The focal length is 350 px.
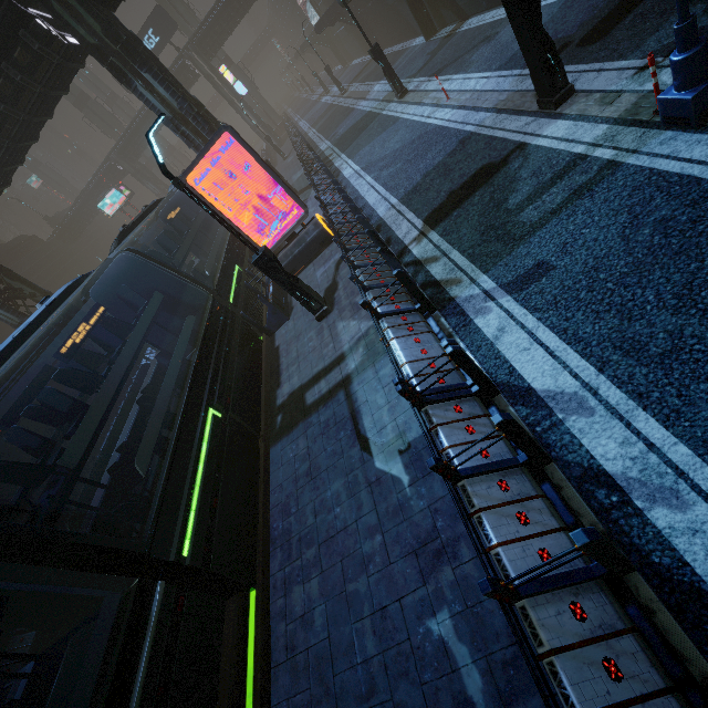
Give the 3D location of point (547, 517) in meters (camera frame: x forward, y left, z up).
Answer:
(3.62, -1.98, -1.67)

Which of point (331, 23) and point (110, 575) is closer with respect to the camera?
point (110, 575)

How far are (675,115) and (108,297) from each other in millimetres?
13487

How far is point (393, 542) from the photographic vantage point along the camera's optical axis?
500 cm

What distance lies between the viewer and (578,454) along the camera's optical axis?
408 centimetres

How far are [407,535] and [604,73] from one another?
1020cm

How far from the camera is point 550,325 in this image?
17.1 feet

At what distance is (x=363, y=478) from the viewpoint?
6004 millimetres

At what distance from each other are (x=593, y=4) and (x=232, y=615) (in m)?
17.4

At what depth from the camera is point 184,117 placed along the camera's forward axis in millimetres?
16922

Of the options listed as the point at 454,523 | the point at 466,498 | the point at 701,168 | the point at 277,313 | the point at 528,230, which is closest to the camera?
the point at 466,498

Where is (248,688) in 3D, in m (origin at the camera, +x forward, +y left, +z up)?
(6.27, 1.87, -5.92)

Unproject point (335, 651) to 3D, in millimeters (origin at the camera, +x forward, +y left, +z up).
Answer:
(4707, 243, -3949)

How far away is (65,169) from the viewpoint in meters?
71.0

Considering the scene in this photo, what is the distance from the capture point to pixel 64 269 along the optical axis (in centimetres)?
4047

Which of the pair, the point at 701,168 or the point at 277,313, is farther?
the point at 277,313

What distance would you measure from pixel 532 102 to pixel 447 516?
10134 mm

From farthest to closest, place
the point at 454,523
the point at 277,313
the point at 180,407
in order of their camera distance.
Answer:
the point at 277,313 → the point at 180,407 → the point at 454,523

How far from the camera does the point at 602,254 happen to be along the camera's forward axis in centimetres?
529

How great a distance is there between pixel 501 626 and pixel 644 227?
5.52 meters

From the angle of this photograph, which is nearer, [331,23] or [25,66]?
[25,66]

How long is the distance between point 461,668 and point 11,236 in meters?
108

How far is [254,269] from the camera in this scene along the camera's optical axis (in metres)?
16.1
